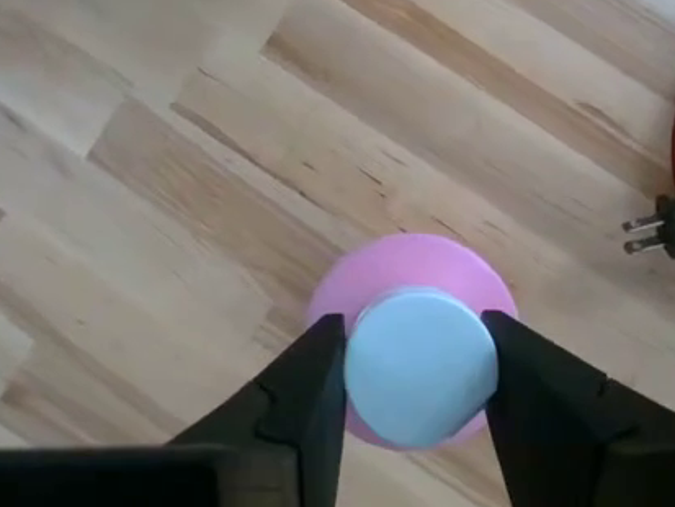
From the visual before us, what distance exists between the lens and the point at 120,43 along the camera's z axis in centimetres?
26.8

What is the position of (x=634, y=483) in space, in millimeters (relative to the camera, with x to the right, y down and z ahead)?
(30, 23, 51)

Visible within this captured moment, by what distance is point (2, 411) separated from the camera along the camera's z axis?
10.68 inches

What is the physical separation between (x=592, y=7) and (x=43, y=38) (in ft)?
0.897

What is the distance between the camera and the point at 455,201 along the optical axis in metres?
0.252

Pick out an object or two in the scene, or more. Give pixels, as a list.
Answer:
- pink bottle [411, 275]

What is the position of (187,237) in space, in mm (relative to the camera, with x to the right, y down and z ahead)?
(-73, -8, 264)

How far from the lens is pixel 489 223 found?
0.820 feet

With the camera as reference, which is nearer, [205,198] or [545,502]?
[545,502]

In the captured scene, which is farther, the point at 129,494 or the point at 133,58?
the point at 133,58

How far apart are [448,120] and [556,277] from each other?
91 millimetres

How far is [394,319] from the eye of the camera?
0.299 ft

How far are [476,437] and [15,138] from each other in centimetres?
27.1

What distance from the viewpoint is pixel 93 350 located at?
0.877ft

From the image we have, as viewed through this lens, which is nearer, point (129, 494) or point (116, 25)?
point (129, 494)

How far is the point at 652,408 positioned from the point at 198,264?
22.6cm

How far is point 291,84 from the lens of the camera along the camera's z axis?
26.0 centimetres

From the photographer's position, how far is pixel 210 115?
0.263 metres
